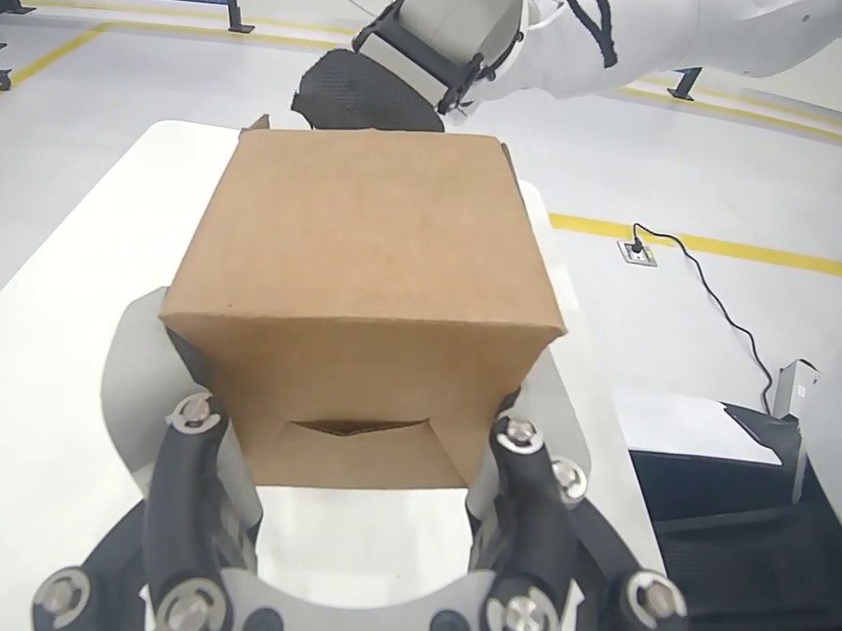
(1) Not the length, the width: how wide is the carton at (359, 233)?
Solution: 7.8 centimeters
